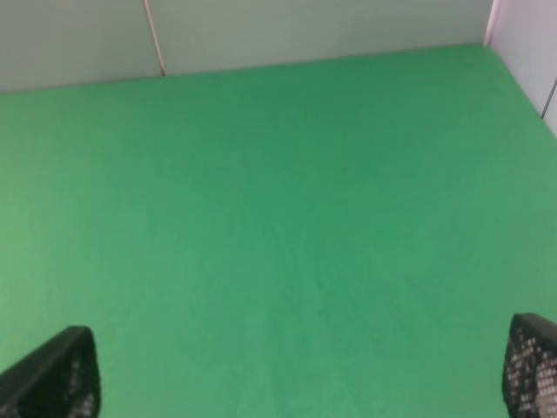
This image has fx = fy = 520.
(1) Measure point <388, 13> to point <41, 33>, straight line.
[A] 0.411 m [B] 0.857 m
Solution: A
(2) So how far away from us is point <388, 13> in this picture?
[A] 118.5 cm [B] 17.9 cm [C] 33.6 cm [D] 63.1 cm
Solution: D
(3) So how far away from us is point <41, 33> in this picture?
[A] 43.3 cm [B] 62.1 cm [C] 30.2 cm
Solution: B
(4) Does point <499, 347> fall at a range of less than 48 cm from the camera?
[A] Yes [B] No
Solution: A
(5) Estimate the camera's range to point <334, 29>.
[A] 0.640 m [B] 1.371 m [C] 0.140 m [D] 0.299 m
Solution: A
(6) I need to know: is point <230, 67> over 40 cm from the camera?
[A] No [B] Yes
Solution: B
